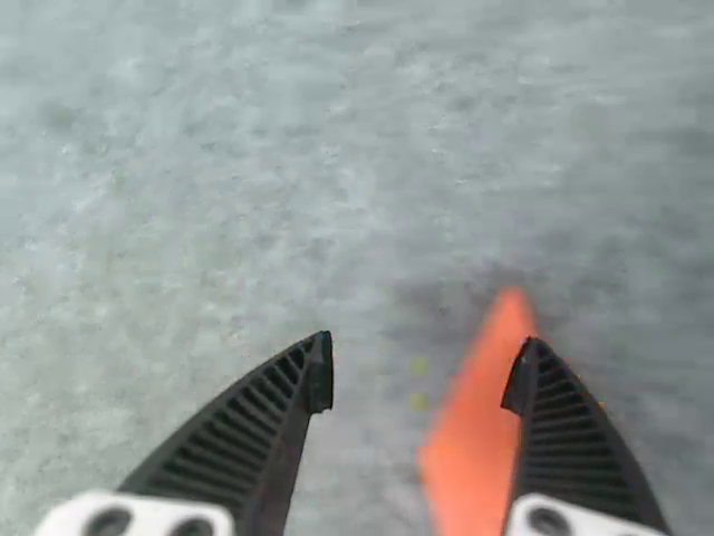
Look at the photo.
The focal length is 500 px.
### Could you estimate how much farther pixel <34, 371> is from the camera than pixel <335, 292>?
approx. 3.9 cm

